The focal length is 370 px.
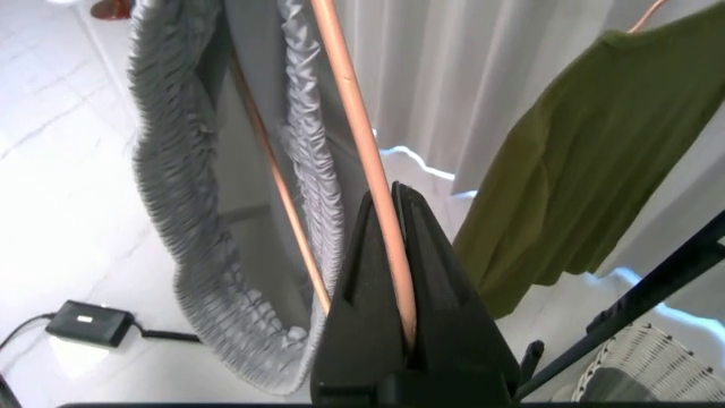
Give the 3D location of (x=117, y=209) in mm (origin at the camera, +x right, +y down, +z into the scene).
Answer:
(-951, 30, 1408)

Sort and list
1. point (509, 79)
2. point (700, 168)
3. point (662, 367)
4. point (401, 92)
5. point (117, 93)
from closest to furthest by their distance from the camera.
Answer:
point (662, 367), point (700, 168), point (509, 79), point (401, 92), point (117, 93)

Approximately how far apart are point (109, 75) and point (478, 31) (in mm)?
2001

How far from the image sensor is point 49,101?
1.829 meters

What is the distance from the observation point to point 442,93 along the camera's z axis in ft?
4.516

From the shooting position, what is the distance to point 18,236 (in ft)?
4.231

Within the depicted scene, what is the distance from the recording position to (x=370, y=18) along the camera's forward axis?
1.396 metres

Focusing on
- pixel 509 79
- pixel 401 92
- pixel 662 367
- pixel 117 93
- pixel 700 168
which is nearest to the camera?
pixel 662 367

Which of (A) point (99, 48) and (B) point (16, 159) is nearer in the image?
(B) point (16, 159)

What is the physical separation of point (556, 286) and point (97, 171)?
186.3cm

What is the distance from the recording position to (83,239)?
51.30 inches

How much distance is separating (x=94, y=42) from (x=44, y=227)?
1548 millimetres

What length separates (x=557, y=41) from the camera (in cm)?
100.8

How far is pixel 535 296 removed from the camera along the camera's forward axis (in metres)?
1.239

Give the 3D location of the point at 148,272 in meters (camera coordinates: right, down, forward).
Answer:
(-0.724, 0.242, 1.232)

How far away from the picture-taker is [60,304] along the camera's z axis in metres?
1.138

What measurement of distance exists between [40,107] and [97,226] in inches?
37.35

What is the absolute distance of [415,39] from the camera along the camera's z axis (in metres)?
1.321

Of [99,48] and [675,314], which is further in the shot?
[99,48]

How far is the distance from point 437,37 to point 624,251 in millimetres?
931

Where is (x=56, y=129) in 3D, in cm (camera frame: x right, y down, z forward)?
(-143.2, -33.4, 168.8)

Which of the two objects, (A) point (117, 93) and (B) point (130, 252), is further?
(A) point (117, 93)

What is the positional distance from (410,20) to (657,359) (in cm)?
118.0
